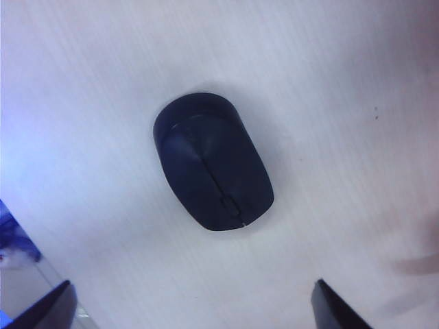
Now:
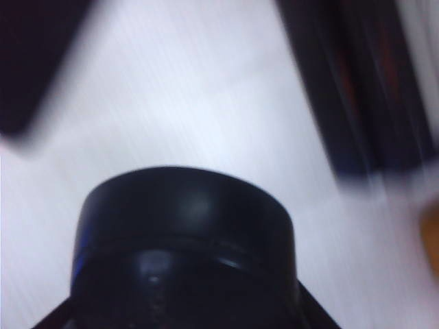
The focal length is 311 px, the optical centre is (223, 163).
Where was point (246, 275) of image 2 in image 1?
moved
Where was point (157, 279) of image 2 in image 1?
moved
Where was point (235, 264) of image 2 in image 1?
moved
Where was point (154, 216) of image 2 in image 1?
on the gripper
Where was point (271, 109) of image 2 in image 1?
out of view
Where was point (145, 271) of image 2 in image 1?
moved
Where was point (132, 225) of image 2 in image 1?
on the gripper
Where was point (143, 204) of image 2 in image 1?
on the gripper
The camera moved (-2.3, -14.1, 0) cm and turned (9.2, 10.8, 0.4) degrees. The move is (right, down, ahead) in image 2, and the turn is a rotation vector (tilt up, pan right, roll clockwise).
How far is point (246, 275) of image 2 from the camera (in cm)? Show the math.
Match in image 1: it moved, so can't triangulate
Depth ≈ 7.1 cm
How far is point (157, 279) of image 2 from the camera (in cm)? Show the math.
Match in image 1: it moved, so can't triangulate
Depth ≈ 7.1 cm
